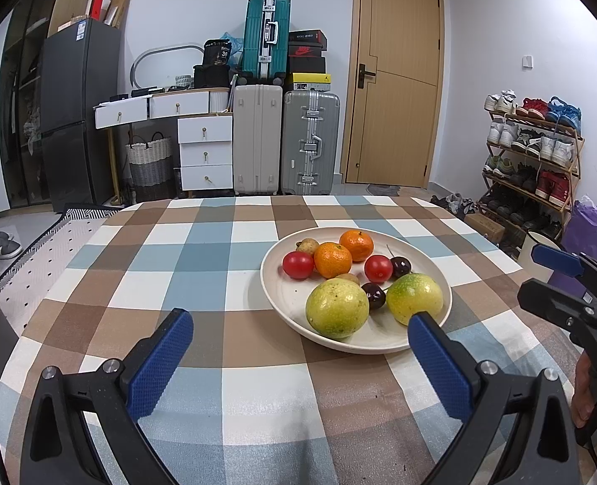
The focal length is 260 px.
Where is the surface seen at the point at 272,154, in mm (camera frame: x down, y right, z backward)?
(-627, -183, -1766)

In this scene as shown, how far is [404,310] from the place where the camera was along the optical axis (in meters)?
0.230

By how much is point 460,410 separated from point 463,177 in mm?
2890

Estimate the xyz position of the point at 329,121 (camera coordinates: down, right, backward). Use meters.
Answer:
(-0.847, 0.220, -1.663)

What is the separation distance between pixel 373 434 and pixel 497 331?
0.213m

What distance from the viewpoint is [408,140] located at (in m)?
2.440

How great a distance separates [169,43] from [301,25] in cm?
117.0

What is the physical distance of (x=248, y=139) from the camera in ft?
5.515

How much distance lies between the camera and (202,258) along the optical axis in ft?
1.143

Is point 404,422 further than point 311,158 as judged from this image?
No

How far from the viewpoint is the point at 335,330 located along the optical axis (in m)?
0.210

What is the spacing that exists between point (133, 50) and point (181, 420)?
2.554 m

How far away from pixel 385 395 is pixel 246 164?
1786mm

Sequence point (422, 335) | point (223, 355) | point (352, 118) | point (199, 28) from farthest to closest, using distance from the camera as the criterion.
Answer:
point (352, 118), point (199, 28), point (223, 355), point (422, 335)

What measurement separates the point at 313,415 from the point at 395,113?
2737 mm

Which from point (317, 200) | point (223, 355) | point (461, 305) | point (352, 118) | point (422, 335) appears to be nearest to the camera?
point (422, 335)

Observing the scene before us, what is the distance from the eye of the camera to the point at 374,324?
0.835 feet

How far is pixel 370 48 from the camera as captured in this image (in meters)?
1.898

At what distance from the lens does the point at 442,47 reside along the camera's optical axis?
1927 mm

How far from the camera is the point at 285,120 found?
1.626 meters

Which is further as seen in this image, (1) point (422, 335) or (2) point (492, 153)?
(2) point (492, 153)

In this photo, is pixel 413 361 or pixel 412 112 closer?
pixel 413 361

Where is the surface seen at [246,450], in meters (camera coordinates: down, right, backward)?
(0.149, -0.037, -0.137)
